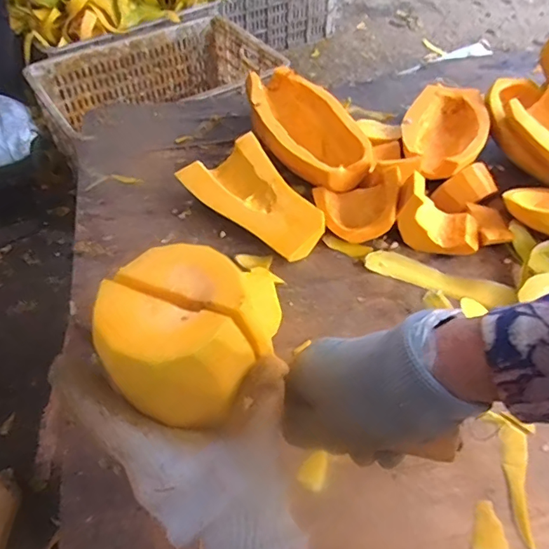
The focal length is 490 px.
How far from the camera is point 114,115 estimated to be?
0.785m

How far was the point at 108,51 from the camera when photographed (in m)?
1.191

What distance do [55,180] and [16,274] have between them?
28.2 cm

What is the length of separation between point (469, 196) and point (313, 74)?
1.178m

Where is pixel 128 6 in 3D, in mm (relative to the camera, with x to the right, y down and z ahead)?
(-395, -723, 1317)

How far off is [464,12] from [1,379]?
2.116 metres

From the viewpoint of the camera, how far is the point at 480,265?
0.598 meters

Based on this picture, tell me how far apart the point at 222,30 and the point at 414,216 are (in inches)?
37.33

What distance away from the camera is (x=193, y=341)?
0.823 ft

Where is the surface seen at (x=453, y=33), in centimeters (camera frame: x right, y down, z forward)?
(68.5, -92.1, 186.8)

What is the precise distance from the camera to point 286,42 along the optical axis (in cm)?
172.0

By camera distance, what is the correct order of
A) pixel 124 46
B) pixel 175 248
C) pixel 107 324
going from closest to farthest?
1. pixel 107 324
2. pixel 175 248
3. pixel 124 46

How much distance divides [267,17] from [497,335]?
1.657 metres

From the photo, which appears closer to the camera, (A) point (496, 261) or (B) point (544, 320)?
(B) point (544, 320)

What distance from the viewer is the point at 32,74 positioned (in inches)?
44.27

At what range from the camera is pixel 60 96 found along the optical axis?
1.191 m

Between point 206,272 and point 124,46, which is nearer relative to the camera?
point 206,272

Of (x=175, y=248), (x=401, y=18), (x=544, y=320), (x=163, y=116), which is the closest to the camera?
(x=544, y=320)

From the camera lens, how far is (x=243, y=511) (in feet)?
0.927

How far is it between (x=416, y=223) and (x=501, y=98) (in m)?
0.277

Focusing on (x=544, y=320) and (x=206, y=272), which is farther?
(x=206, y=272)

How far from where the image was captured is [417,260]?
23.79 inches

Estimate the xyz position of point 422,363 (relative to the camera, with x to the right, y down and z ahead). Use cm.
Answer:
(7.3, 4.4, 24.2)
